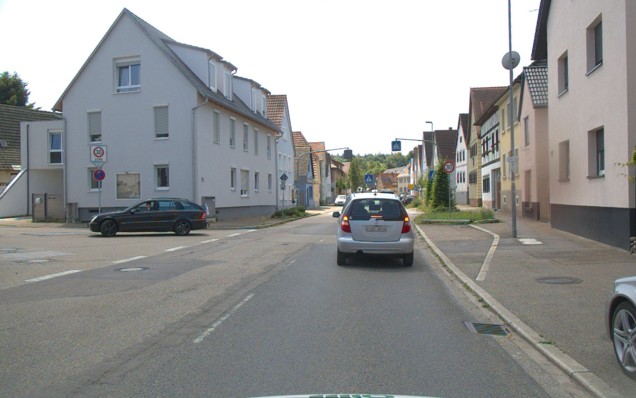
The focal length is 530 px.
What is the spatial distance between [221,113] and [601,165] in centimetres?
2209

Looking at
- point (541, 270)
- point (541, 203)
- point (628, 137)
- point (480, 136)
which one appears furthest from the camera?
point (480, 136)

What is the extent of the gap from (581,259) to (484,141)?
3437cm

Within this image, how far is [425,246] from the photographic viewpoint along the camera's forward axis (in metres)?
16.7

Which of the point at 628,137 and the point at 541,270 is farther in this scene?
the point at 628,137

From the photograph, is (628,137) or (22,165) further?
(22,165)

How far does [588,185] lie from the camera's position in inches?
613

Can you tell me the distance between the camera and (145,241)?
18.2 m

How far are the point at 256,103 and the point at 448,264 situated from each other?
102 feet

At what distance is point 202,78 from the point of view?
1207 inches

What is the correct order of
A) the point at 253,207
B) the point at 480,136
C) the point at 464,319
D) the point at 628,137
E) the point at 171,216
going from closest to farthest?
the point at 464,319 < the point at 628,137 < the point at 171,216 < the point at 253,207 < the point at 480,136

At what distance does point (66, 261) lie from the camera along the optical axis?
1237 centimetres

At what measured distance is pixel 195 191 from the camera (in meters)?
28.4

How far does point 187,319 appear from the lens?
22.1 ft

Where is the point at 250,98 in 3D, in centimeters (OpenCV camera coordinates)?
(-525, -667, 3848)

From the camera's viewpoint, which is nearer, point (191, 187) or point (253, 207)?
point (191, 187)

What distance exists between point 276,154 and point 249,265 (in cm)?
3269

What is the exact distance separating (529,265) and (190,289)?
6.92 metres

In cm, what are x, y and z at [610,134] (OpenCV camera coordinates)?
(729, -147, 1354)

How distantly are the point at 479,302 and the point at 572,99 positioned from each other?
11577 millimetres

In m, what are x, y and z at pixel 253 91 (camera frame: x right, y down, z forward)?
(-5.10, -7.29, 39.22)

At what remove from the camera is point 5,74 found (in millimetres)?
64031

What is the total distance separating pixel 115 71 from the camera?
3030cm
